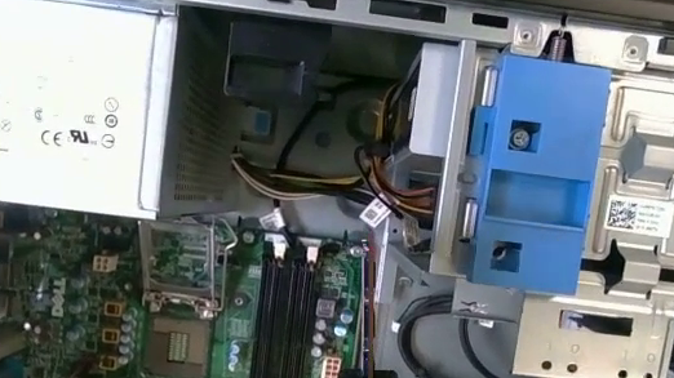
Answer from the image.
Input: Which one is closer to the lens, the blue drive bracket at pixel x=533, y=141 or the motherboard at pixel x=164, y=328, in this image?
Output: Pretty sure it's the blue drive bracket.
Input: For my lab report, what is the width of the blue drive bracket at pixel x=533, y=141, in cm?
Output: 4.1 centimetres
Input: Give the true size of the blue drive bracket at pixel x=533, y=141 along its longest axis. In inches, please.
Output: Best guess, 3.2 inches.
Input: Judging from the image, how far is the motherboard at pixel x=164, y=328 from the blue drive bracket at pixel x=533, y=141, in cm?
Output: Estimated: 25.8 centimetres.
